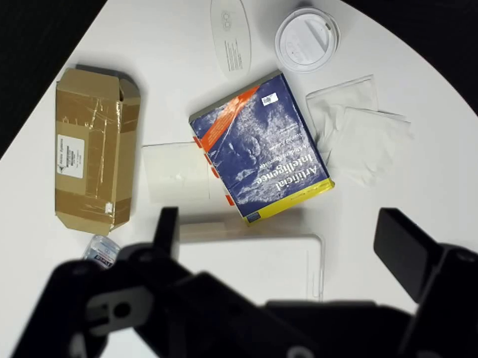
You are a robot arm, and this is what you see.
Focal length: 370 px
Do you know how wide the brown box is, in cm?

14.0

